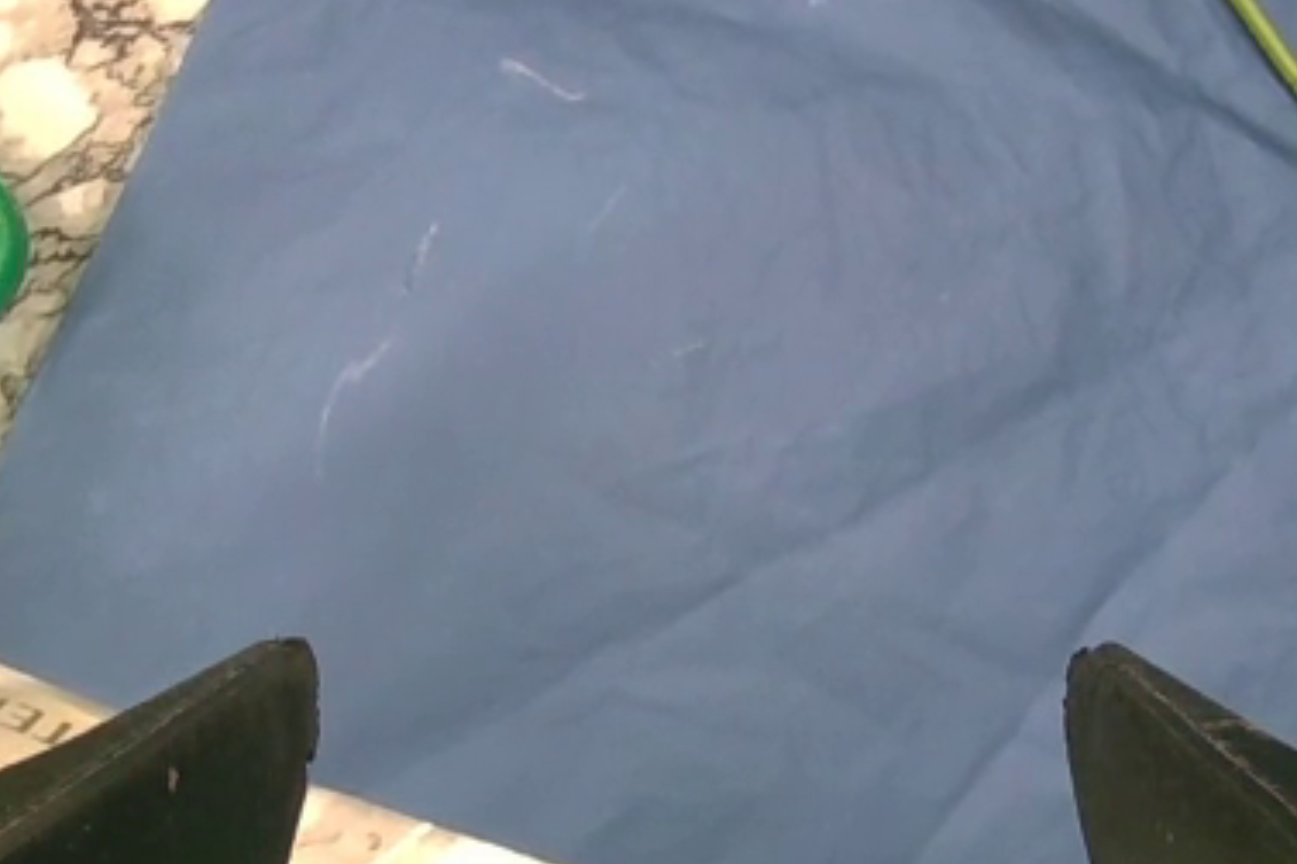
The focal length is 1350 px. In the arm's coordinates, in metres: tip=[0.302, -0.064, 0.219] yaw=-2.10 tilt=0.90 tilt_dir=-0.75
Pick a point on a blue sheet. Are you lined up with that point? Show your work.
Blue sheet: at (727, 273)
Where the gripper would land if lowered vertically: (514, 577)
Offset right in the image ≈ 0.056 m
Offset up in the image ≈ 0.079 m
Image right, in the arm's axes = (cos(yaw), sin(yaw)) = (cos(-2.10), sin(-2.10)) = (-0.505, -0.863)
Image up, in the arm's axes = (-sin(yaw), cos(yaw)) = (0.863, -0.505)
Move = offset right × image right + offset up × image up = 0.056 × (-0.505, -0.863) + 0.079 × (0.863, -0.505) = (0.040, -0.088) m
Goal = tip + move = (0.302, -0.064) + (0.040, -0.088) = (0.342, -0.152) m
Length of the move = √(0.040² + (-0.088)²) = 0.097 m
Lined up (within 0.02 m)? 0.097 ≥ 0.02, so no
